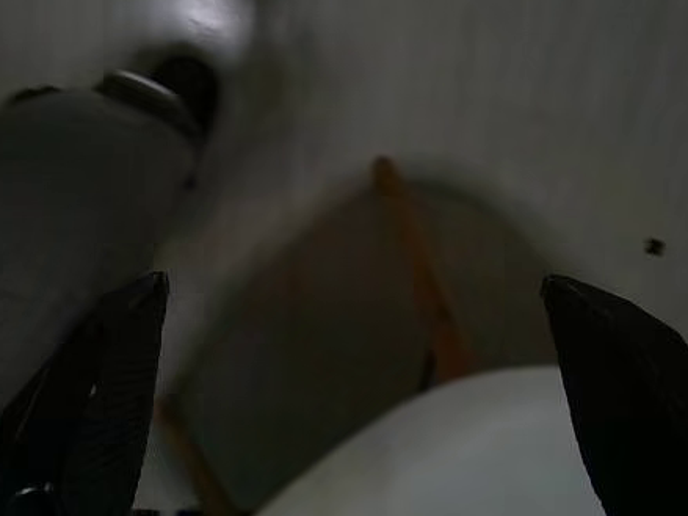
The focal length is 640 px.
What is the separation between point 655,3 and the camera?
0.630 m

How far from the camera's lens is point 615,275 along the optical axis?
74.0 centimetres

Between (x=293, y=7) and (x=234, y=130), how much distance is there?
0.430ft

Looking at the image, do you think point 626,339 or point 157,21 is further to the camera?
point 157,21

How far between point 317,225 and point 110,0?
0.291 metres

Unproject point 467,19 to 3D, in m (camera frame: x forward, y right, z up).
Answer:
(0.606, 0.120, 0.232)

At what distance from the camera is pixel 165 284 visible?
112 mm

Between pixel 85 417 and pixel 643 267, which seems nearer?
pixel 85 417

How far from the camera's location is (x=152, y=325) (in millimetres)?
105

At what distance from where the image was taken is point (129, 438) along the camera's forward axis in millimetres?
91

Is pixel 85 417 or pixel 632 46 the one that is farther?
pixel 632 46

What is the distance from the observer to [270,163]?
62.2cm

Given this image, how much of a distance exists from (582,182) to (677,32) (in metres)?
0.177

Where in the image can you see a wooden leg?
(422, 273)

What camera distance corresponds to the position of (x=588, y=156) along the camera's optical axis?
0.678m

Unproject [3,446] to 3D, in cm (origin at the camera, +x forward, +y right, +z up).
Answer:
(7.2, -3.9, -2.2)

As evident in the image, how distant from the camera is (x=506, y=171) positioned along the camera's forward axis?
665 mm

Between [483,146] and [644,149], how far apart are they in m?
0.185
